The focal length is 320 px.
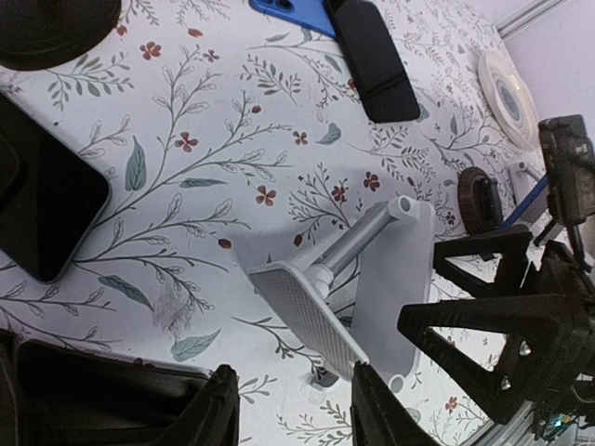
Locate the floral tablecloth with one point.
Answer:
(232,139)

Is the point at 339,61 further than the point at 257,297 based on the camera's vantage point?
Yes

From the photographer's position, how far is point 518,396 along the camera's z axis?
0.332 feet

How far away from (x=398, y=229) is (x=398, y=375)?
9.4 cm

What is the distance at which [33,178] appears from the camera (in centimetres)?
13.4

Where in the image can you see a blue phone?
(284, 11)

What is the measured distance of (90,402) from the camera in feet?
0.41

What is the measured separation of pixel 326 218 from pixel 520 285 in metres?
0.15

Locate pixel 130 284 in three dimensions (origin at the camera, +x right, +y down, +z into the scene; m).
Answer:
(-0.091, 0.037, 0.158)

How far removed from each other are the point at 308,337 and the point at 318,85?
19.5 cm

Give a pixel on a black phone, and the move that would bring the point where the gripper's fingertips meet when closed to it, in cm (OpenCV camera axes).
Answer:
[372, 60], offset (7.4, -20.2, 17.7)

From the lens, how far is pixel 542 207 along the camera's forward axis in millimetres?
257

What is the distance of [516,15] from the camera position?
20.45 inches

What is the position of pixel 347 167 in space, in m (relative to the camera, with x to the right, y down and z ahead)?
(0.041, -0.039, 0.242)

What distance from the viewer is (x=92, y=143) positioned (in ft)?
0.53

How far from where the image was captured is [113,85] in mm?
174

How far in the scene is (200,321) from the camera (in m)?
0.17

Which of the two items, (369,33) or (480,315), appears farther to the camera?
(369,33)

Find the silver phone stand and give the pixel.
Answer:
(372, 243)

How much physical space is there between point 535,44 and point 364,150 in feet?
2.21

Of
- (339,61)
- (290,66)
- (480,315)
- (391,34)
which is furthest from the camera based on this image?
(391,34)
